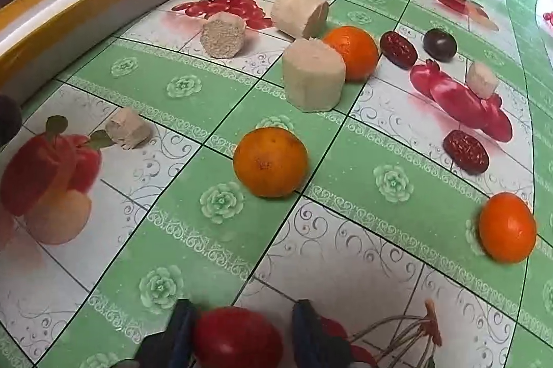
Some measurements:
Q: How wide is the large orange near (269, 159), for grasping purposes?
A: 3.2cm
Q: How far away from the viewer does the red date near (396, 46) sit?
A: 17.2cm
Q: Tell me the distance from the camera to the tomato near (237, 346).
A: 10.0cm
